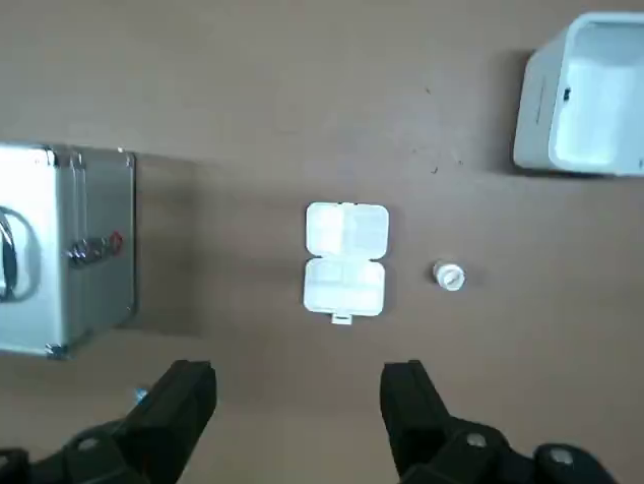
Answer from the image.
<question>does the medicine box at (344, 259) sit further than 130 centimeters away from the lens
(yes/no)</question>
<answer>No</answer>
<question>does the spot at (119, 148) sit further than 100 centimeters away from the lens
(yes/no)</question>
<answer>No</answer>
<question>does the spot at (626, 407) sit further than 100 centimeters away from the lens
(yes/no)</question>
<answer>No</answer>
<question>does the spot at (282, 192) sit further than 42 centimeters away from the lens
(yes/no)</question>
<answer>Yes</answer>
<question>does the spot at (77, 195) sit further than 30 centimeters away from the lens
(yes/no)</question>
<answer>Yes</answer>
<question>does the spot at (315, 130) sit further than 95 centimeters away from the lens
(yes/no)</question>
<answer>No</answer>
